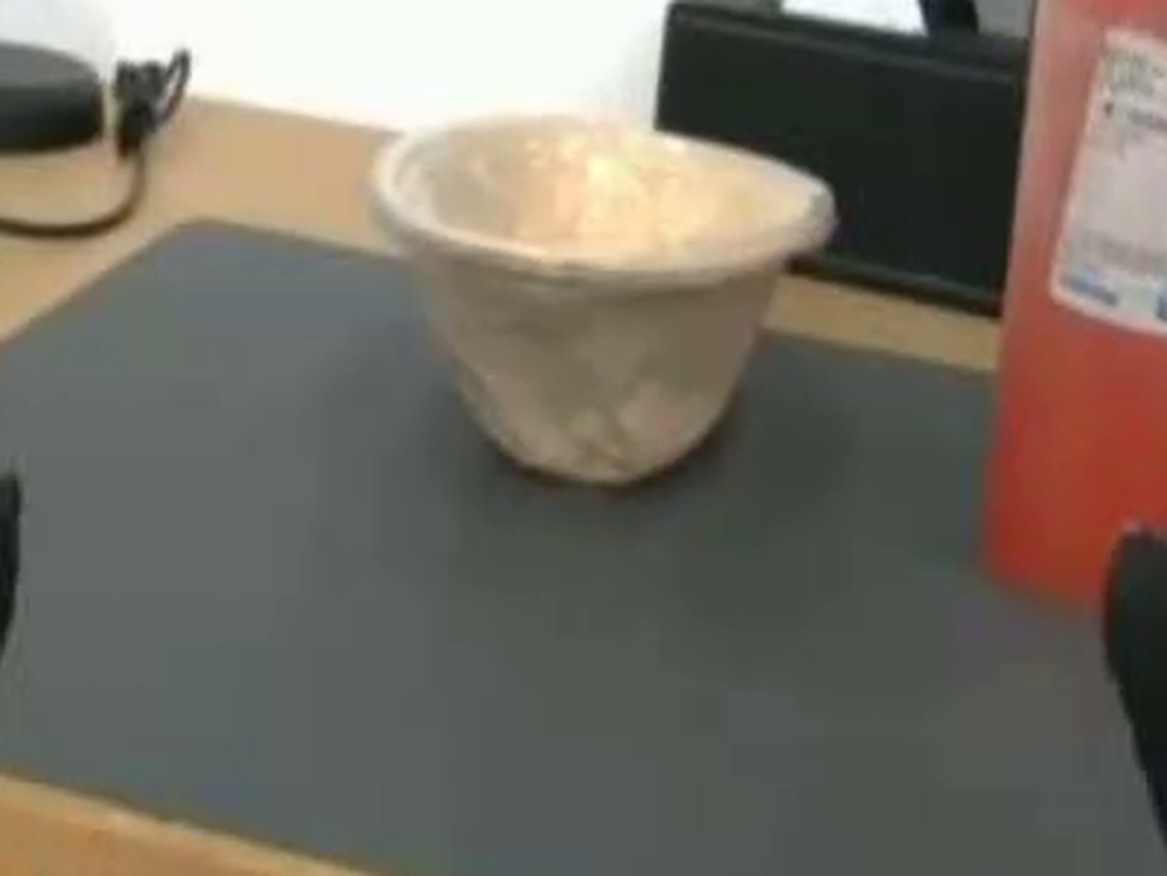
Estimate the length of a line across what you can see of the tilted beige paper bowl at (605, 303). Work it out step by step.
Actual size ~ 11.6 cm
Edge pixels: (399, 251), (755, 342)
Size in pixels = sqrt((755 - 399)**2 + (342 - 251)**2) = 367 px
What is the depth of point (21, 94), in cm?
74.9
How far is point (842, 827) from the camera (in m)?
0.319
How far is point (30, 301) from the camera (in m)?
0.549
